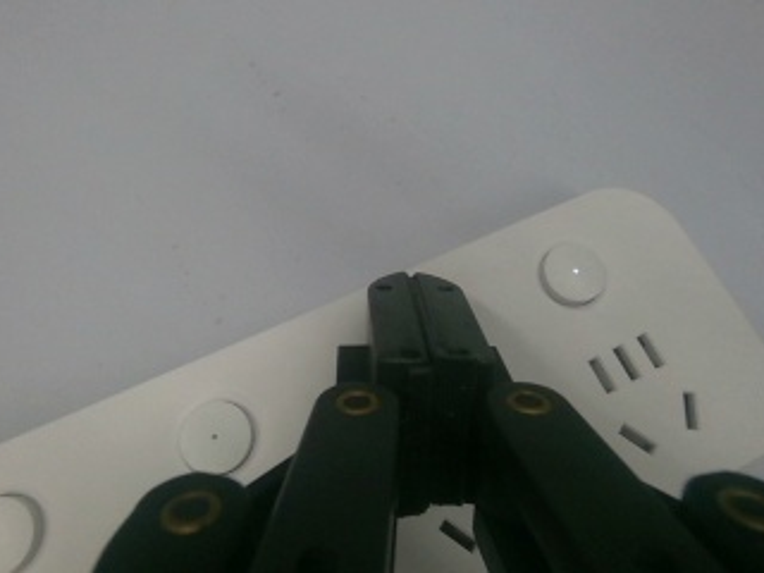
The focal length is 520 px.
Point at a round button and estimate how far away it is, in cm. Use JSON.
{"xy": [574, 270], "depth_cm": 11.5}
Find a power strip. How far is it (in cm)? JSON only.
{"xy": [614, 325], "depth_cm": 11.3}
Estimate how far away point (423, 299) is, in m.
0.087
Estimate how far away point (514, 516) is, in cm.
6.2
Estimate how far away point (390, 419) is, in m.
0.066
